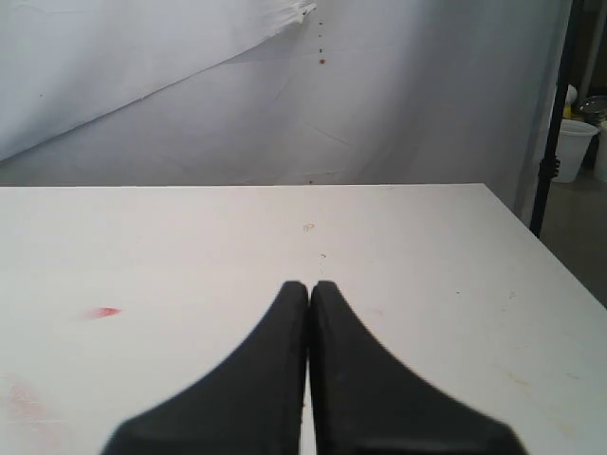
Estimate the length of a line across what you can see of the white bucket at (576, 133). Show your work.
True size ≈ 36.4 cm
Opposite edges: (568, 182), (580, 122)
Size in pixels = √((580 - 568)² + (182 - 122)²) = 61 px
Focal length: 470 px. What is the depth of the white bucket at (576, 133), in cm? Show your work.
Depth = focal length · true size / size in pixels = 470 · 36.4 / 61 = 280.5 cm
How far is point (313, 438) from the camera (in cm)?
32.3
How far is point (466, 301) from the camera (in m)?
0.462
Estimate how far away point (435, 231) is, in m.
0.589
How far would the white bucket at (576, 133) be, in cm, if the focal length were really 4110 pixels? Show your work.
Depth = focal length · true size / size in pixels = 4110 · 36.4 / 61 = 2452.5 cm
